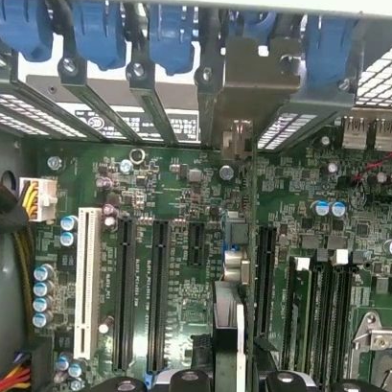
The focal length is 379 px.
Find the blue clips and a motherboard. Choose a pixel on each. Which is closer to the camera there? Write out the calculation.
Blue clips: pixel (98, 33), depth ≈ 9.6 cm
Motherboard: pixel (386, 216), depth ≈ 22.4 cm
Compare the depths: 9.6 < 22.4
Closer: blue clips
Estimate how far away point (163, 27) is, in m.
0.097
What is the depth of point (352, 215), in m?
0.224
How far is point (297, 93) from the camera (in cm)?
11.1
